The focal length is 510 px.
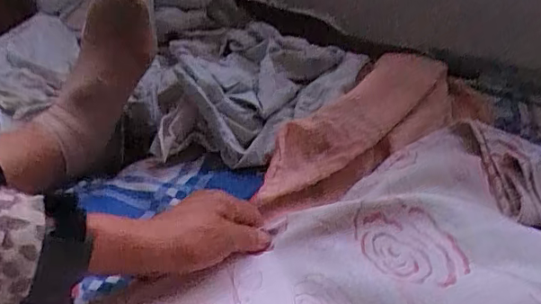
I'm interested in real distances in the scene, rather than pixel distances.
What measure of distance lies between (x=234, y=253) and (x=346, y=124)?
0.18 meters

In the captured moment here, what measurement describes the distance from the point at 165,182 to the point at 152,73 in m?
0.14

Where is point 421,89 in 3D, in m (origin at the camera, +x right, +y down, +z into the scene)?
(0.173, -0.072, 0.583)

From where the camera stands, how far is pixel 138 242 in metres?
0.37

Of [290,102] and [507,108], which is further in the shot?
[507,108]

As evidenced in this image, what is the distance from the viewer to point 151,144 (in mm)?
541

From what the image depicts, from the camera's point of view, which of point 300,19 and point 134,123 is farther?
point 300,19

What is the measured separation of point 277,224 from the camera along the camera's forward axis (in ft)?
1.52

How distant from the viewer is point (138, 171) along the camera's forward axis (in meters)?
0.52

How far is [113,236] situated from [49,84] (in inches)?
10.52

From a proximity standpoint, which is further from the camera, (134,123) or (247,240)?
(134,123)

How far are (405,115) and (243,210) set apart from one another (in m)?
0.22

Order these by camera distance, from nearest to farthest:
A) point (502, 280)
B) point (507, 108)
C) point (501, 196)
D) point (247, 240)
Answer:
point (502, 280)
point (247, 240)
point (501, 196)
point (507, 108)

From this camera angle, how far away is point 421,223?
1.389 ft

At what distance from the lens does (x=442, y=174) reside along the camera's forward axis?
19.71 inches

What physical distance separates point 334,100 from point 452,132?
132 millimetres

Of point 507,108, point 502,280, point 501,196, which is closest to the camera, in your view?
point 502,280

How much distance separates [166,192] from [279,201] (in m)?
0.11

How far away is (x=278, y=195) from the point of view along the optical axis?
1.608 feet

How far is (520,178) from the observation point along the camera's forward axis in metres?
0.49

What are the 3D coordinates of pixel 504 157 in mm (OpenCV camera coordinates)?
(237, 6, 515)

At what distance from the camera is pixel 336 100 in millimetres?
535

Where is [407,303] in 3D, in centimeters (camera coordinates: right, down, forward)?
(10.2, 11.2, 37.7)
